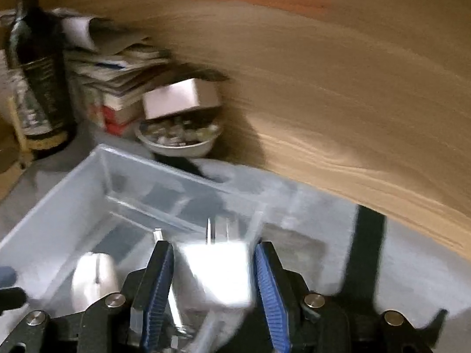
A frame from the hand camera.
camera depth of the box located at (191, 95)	289mm.
